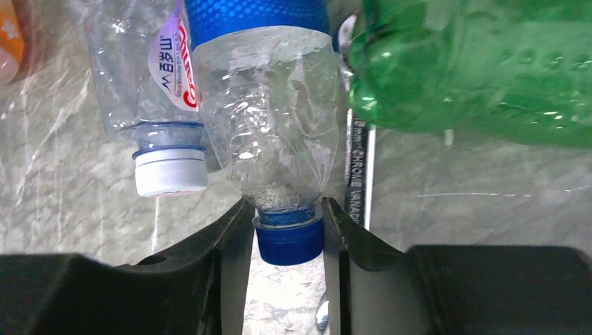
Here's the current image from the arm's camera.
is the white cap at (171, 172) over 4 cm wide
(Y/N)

N.

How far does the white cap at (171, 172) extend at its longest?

3.0 cm.

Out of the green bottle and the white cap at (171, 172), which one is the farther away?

The white cap.

